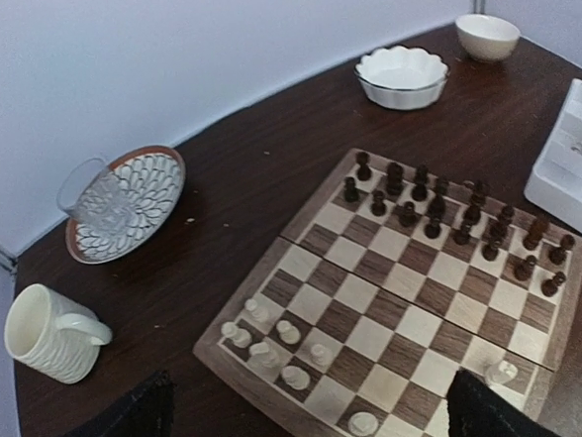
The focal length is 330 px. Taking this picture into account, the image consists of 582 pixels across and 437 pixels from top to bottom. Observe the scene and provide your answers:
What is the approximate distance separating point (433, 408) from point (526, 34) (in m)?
0.803

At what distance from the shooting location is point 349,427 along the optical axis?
0.216 metres

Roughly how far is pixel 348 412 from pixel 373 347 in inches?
2.22

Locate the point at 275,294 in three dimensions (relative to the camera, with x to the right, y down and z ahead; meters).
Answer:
(-0.014, 0.069, 0.298)

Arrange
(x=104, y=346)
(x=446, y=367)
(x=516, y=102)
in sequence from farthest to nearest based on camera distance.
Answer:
(x=516, y=102) → (x=104, y=346) → (x=446, y=367)

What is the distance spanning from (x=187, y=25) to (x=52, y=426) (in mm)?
579

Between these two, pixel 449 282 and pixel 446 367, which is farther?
pixel 449 282

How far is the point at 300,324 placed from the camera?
27.5 cm

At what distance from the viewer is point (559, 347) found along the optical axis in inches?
7.79

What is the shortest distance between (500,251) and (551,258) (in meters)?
0.053

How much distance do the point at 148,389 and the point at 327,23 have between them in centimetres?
61.0

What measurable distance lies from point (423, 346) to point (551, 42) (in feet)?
2.397

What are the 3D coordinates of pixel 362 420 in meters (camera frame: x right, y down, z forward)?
(0.052, 0.151, 0.214)

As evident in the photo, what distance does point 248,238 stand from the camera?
0.376m

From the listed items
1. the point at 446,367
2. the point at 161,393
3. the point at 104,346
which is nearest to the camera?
the point at 161,393

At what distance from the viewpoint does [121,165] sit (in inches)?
19.18

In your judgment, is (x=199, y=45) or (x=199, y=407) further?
(x=199, y=45)

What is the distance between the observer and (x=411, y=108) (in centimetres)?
43.4

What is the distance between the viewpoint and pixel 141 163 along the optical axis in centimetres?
48.5

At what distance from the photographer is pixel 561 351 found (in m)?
0.195

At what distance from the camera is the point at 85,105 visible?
1.427 ft

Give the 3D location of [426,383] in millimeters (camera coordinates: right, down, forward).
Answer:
(102, 127, 219)

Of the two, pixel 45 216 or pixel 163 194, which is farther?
pixel 45 216
